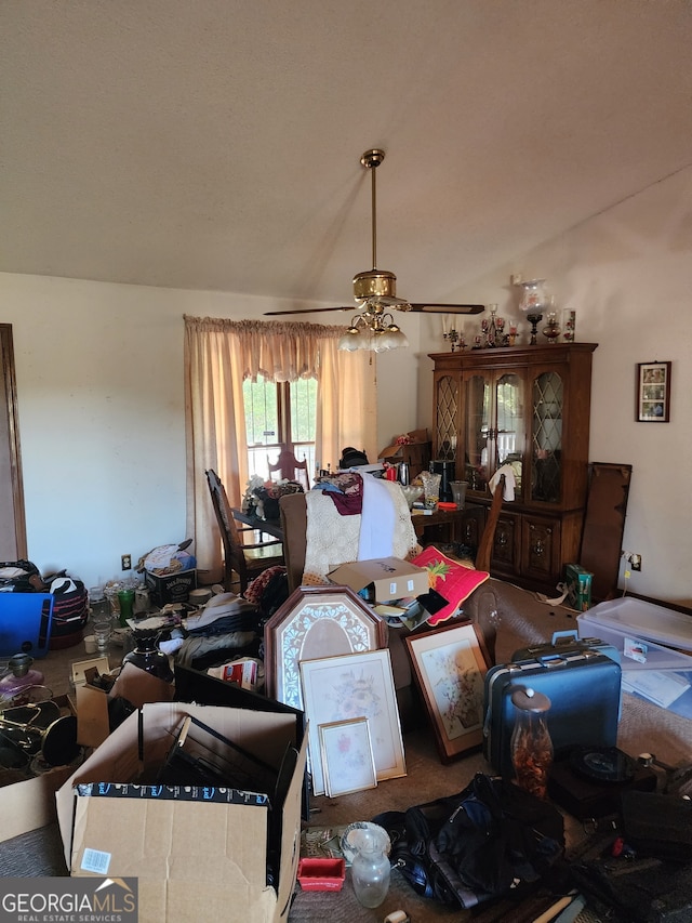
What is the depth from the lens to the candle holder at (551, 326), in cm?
418.0
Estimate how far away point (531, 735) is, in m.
1.770
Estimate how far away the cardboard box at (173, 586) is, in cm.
399.0
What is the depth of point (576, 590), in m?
3.893
